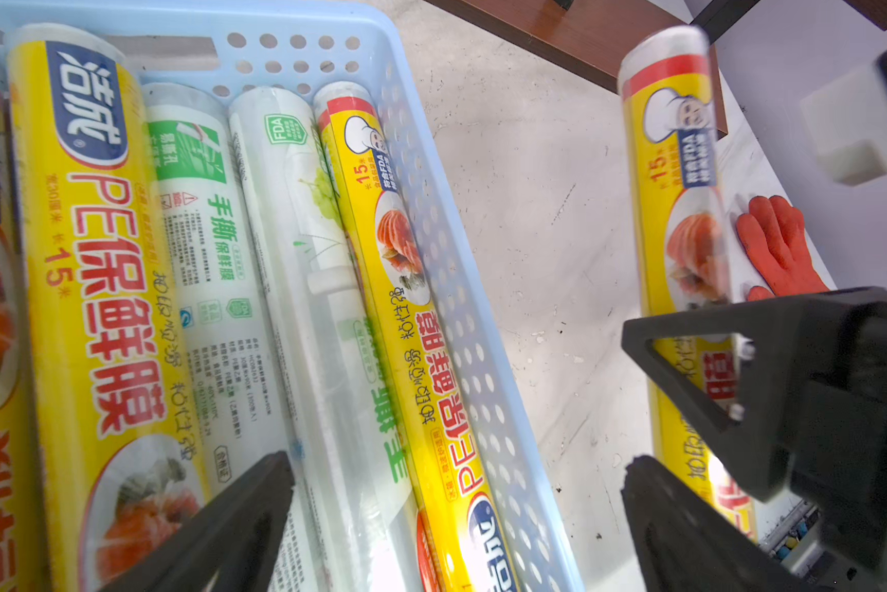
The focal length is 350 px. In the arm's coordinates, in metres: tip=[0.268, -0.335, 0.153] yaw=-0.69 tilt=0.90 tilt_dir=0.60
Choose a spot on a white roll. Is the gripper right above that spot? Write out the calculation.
White roll: pixel (366, 505)
Where the gripper would land: (402, 452)
Gap right in the image ≈ -0.017 m
Gap up in the image ≈ -0.020 m
Image right, in the arm's axes = (cos(yaw), sin(yaw)) = (cos(-0.69), sin(-0.69)) = (0.771, -0.637)
Image up, in the arm's axes = (-sin(yaw), cos(yaw)) = (0.637, 0.771)
Move = gap right × image right + gap up × image up = -0.017 × (0.771, -0.637) + (-0.020) × (0.637, 0.771) = (-0.026, -0.005) m
New position = tip + move = (0.268, -0.335) + (-0.026, -0.005) = (0.242, -0.340) m
Distance to move = √((-0.026)² + (-0.005)²) = 0.026 m
Lined up (within 0.02 m)? 0.026 ≥ 0.02, so no
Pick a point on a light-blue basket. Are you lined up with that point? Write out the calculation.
Light-blue basket: pixel (297, 46)
Where the gripper would land: (402, 452)
Gap right in the image ≈ -0.078 m
Gap up in the image ≈ 0.197 m
Image right, in the arm's axes = (cos(yaw), sin(yaw)) = (cos(-0.69), sin(-0.69)) = (0.771, -0.637)
Image up, in the arm's axes = (-sin(yaw), cos(yaw)) = (0.637, 0.771)
Move = gap right × image right + gap up × image up = -0.078 × (0.771, -0.637) + 0.197 × (0.637, 0.771) = (0.065, 0.202) m
New position = tip + move = (0.268, -0.335) + (0.065, 0.202) = (0.333, -0.133) m
Distance to move = √(0.065² + 0.202²) = 0.212 m
Lined up (within 0.02 m)? 0.212 ≥ 0.02, so no
